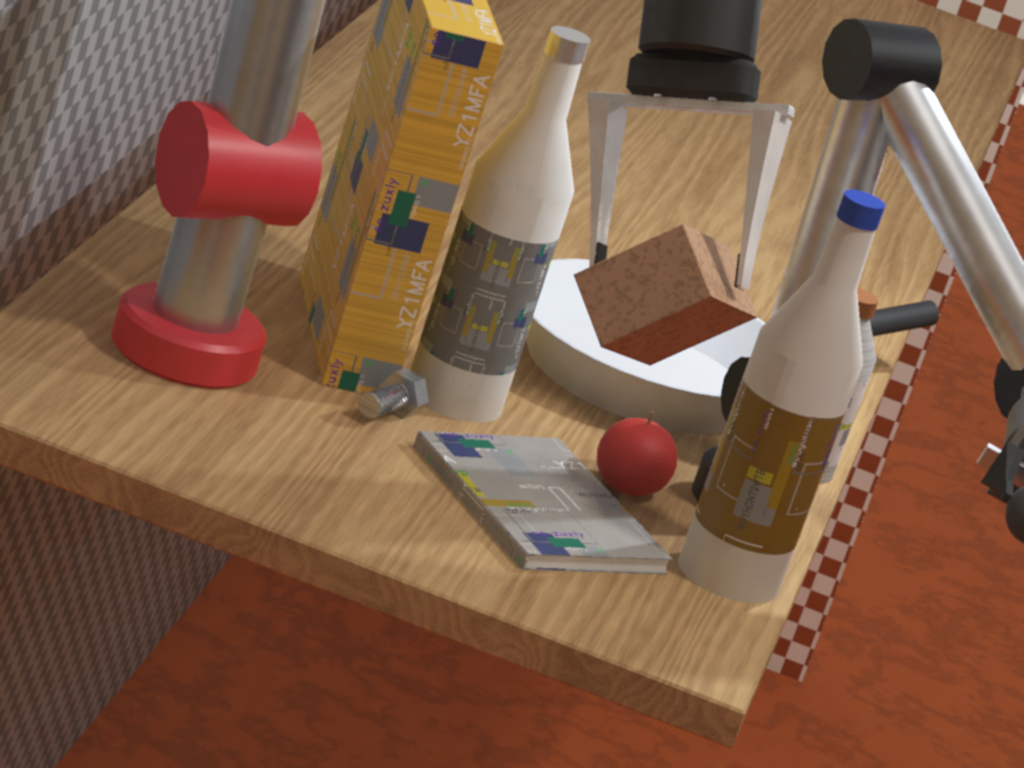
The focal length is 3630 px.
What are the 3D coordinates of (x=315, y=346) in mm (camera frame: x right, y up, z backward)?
(-149, 28, -2754)

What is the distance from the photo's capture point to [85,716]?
387.4cm

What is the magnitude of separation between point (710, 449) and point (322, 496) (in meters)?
0.342

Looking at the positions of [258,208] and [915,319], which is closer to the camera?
[258,208]

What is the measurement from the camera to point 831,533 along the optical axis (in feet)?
14.648

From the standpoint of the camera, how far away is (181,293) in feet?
8.602

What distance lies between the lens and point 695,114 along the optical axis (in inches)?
140.83

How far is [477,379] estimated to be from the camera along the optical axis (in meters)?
2.705

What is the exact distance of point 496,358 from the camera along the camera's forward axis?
8.864 ft

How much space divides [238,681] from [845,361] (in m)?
1.718

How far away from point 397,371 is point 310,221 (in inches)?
13.72

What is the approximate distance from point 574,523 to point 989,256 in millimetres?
354

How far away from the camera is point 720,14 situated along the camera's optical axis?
2124 millimetres

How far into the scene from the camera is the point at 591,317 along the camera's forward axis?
211.0cm

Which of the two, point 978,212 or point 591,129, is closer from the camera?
point 591,129

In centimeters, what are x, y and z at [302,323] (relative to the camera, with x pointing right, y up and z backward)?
(-16.2, 4.7, -279.6)

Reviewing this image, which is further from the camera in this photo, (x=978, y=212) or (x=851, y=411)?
(x=851, y=411)
